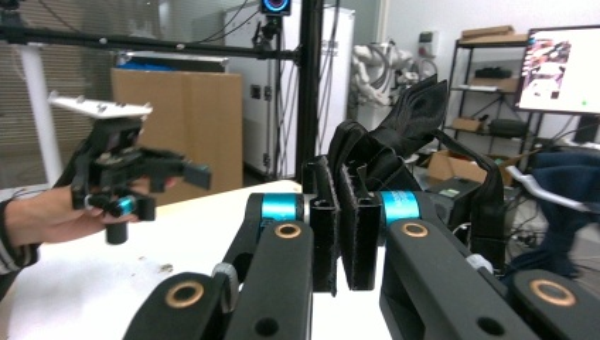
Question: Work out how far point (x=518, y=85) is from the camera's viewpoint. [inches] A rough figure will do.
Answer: It's 56 inches away.

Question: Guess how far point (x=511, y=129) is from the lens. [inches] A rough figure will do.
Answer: It's roughly 101 inches from the lens.

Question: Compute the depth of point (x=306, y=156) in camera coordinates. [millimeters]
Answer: Estimated at 1565 millimeters.

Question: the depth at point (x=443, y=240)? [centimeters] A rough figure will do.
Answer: 7 centimeters or so.

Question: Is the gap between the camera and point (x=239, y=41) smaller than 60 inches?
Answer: Nope

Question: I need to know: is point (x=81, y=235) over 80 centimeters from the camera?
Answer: Nope

